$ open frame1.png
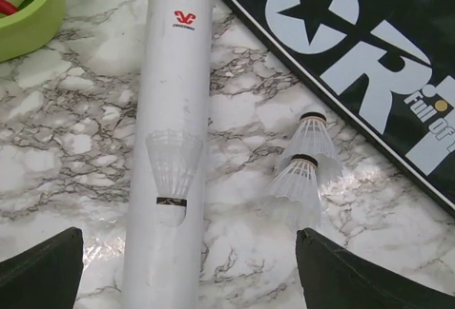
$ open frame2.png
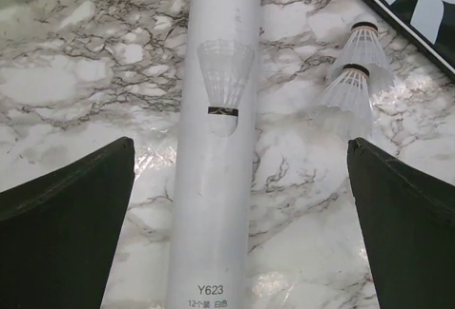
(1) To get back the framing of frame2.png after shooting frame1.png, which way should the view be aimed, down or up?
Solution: down
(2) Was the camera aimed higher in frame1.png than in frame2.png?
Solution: yes
